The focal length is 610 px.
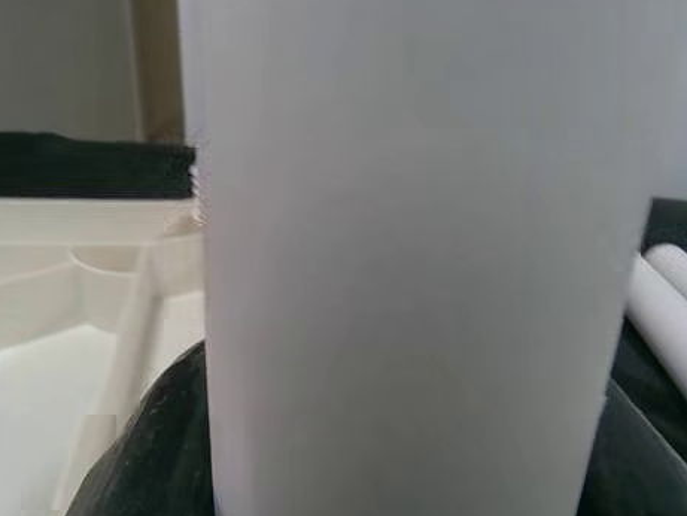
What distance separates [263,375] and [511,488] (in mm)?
25

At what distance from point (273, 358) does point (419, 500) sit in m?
0.018

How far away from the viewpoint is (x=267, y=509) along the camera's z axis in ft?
0.181

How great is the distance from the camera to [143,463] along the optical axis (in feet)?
0.191

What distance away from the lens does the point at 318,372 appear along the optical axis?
0.172 ft

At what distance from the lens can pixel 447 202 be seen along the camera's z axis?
52 mm

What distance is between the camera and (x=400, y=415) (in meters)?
0.052

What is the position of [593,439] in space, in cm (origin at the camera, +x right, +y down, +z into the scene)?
(2.5, 1.8, 6.1)

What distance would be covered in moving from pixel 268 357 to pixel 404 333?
1.2 centimetres

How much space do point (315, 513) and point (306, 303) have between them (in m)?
0.019

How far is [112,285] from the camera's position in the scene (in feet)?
0.673

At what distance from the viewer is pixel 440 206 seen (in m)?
0.052

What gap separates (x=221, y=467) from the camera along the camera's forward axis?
58mm

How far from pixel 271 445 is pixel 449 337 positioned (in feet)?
0.061

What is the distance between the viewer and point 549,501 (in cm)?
5.7

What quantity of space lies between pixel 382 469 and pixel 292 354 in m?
0.013

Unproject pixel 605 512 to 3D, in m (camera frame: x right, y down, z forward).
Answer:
(0.025, 0.024, 0.057)

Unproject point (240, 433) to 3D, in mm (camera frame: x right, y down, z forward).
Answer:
(-10, 17, 56)
